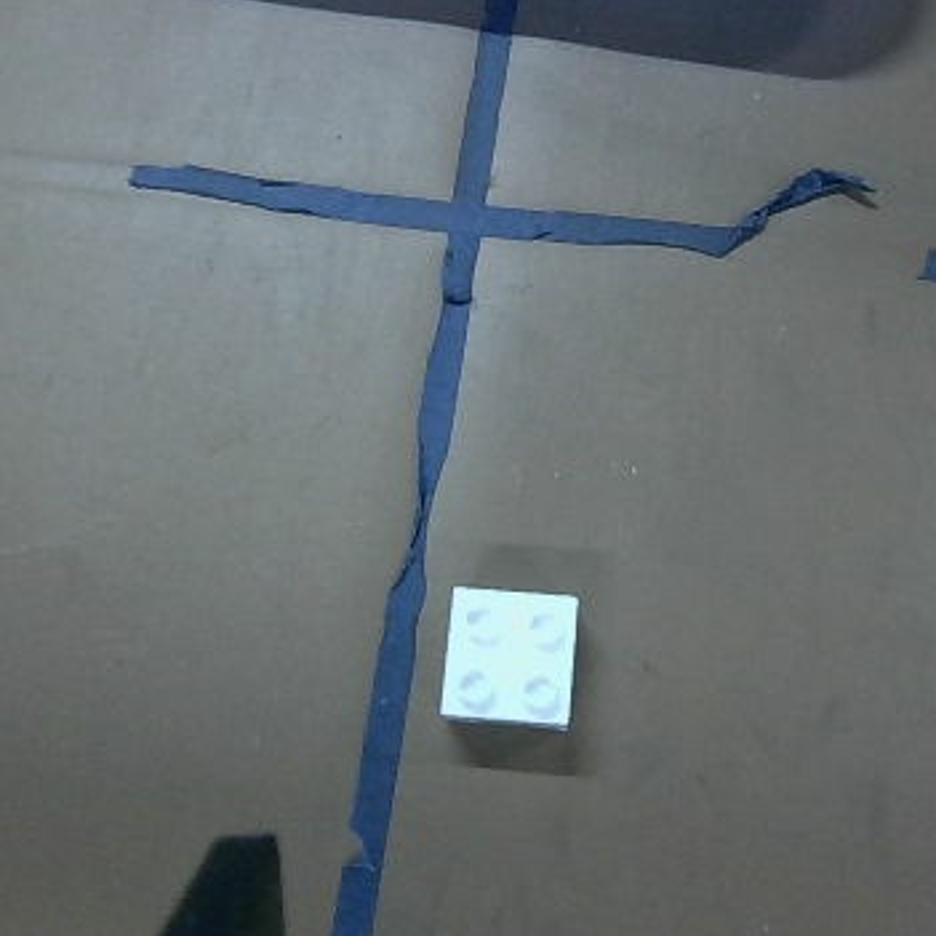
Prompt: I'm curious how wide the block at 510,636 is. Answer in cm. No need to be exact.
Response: 3 centimeters

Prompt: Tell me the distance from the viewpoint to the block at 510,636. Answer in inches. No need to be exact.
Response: 12 inches

